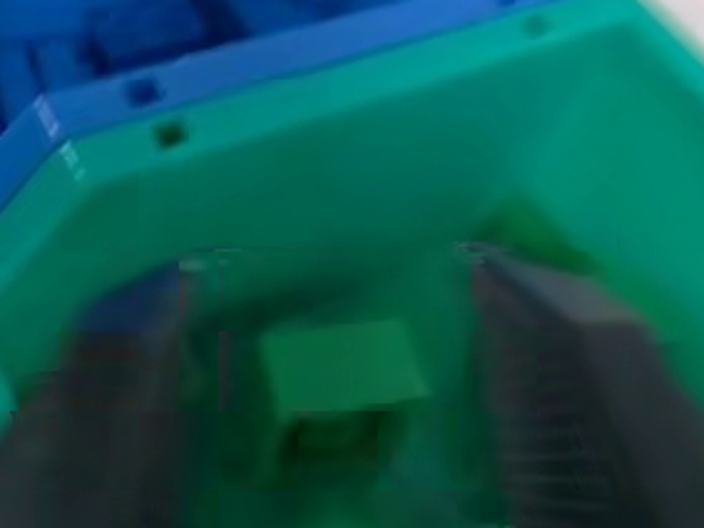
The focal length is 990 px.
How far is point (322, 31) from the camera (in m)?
0.193
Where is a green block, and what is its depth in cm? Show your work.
Pixel: (344, 384)
Opposite edges: (263, 399), (427, 389)
Size in pixels = sqrt((427 - 263)^2 + (399 - 389)^2) = 164 px
Actual size: about 3.3 cm
Depth = focal length * actual size / size in pixels = 990 * 3.3 / 164 = 19.9 cm
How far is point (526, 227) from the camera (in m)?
0.254
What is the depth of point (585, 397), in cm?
7.2
